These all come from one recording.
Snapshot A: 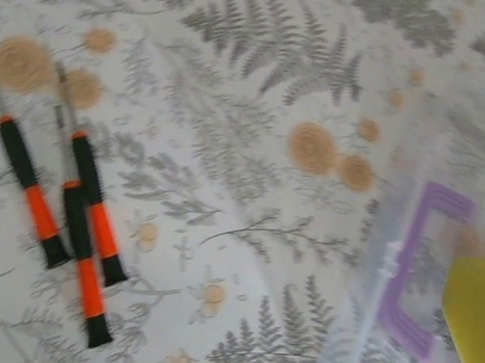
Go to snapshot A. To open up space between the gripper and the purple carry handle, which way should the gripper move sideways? Left
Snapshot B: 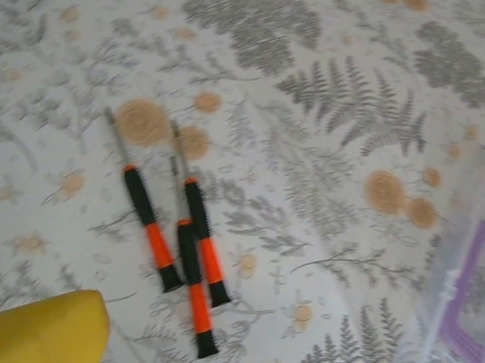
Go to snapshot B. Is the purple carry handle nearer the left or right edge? Right
